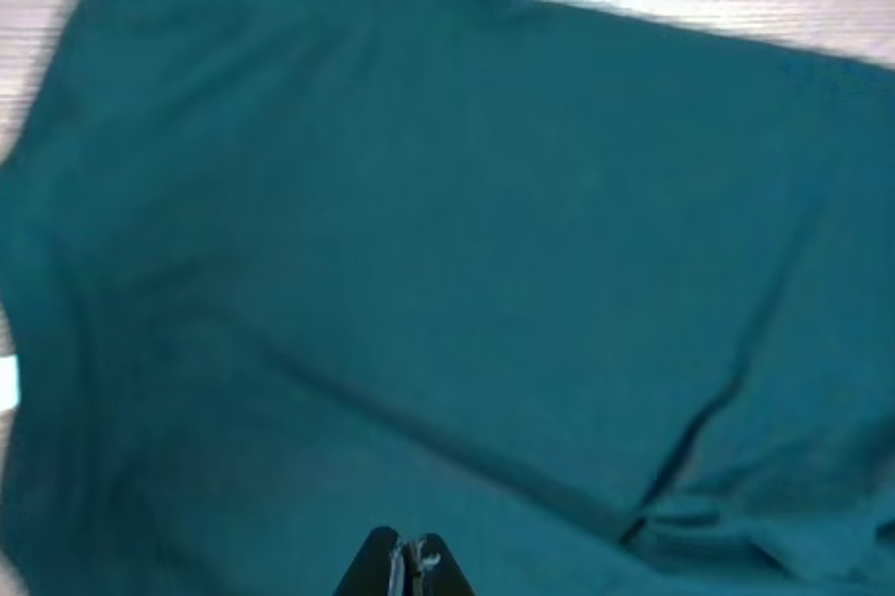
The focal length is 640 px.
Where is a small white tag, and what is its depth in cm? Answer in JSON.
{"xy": [4, 382], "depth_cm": 32.7}
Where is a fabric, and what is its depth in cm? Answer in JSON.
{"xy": [537, 280], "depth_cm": 36.8}
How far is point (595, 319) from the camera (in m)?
0.374
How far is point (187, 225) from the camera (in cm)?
33.5
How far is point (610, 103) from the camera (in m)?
0.368
